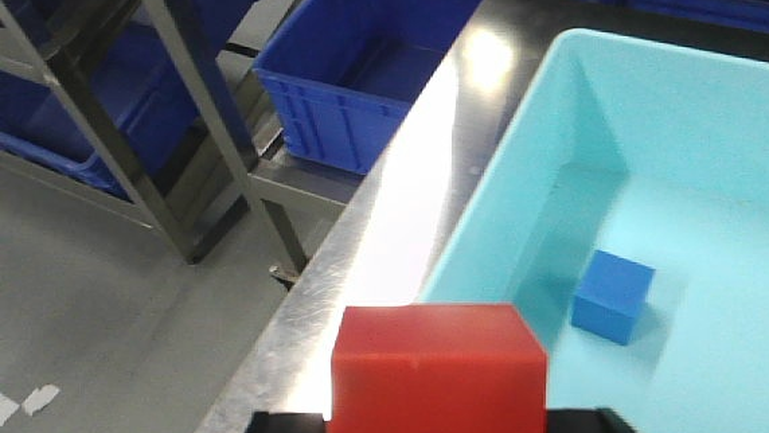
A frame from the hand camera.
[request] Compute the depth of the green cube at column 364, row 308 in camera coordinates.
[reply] Not in this picture.
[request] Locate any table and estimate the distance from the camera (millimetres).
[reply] column 311, row 339, 391 millimetres
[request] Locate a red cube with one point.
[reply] column 437, row 425
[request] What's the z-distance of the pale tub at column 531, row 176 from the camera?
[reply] Around 399 millimetres.
